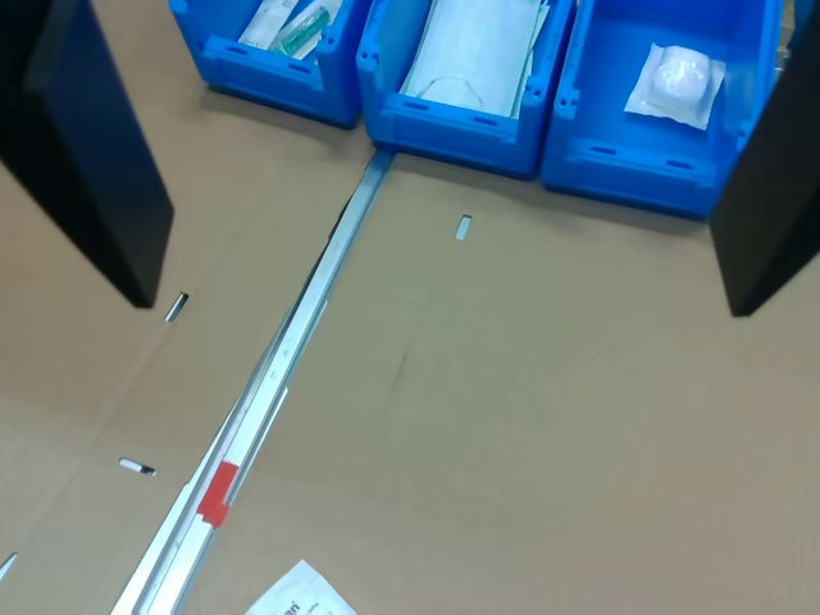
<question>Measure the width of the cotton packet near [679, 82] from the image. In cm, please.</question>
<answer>6.7cm</answer>
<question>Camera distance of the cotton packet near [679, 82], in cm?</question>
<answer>69.1cm</answer>
